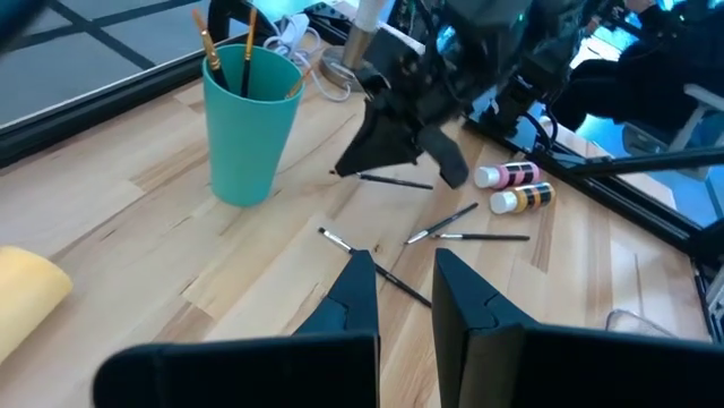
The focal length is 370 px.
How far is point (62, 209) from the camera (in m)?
0.300
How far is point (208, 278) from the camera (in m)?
0.304
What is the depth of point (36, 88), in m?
1.415
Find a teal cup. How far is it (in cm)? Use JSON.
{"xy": [250, 120], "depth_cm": 27.4}
